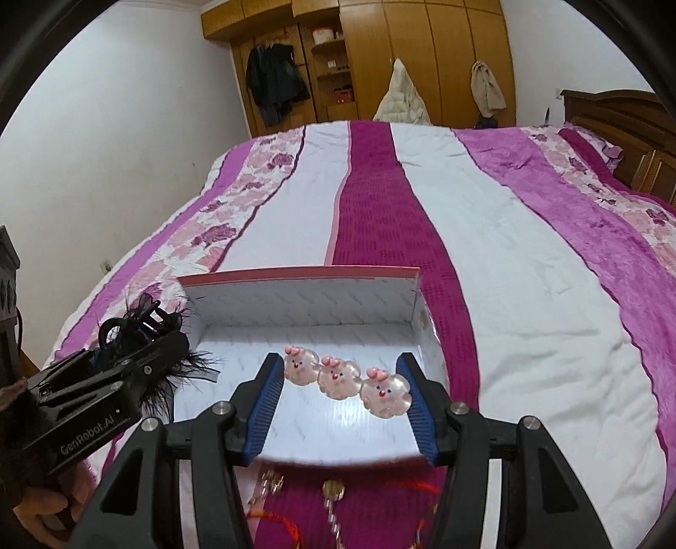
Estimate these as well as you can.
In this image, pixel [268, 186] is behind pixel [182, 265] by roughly 0.322 meters.
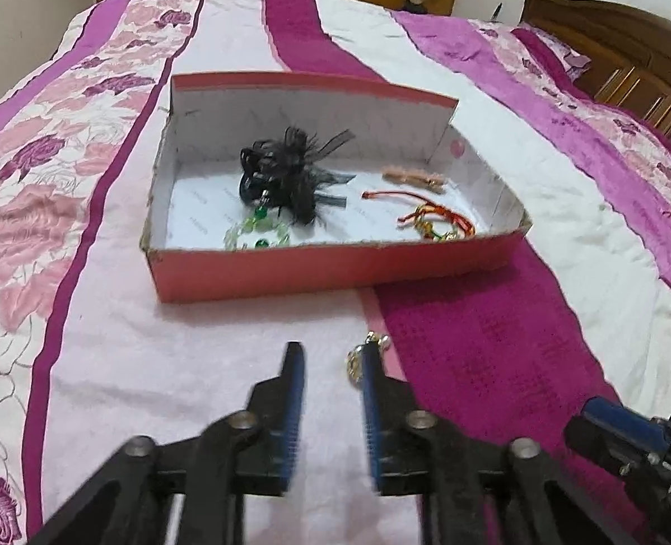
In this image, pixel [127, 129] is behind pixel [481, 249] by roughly 0.074 meters.
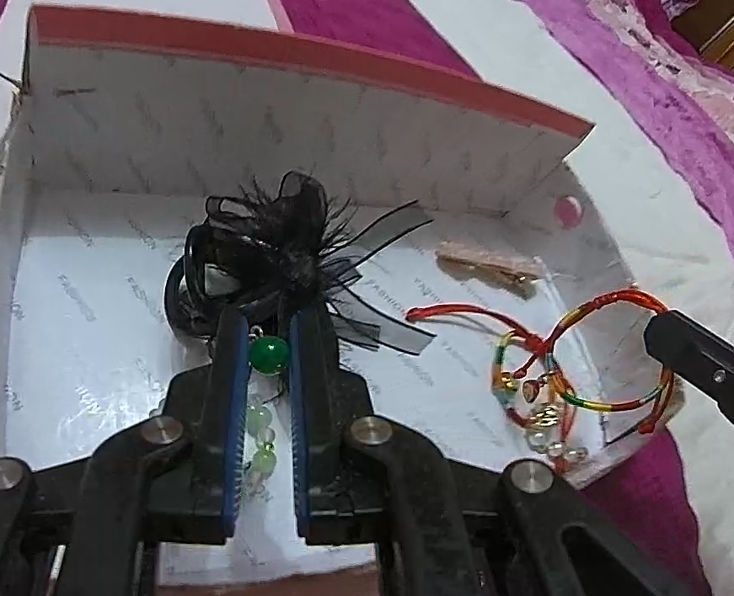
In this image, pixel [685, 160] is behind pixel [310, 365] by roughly 0.466 meters.
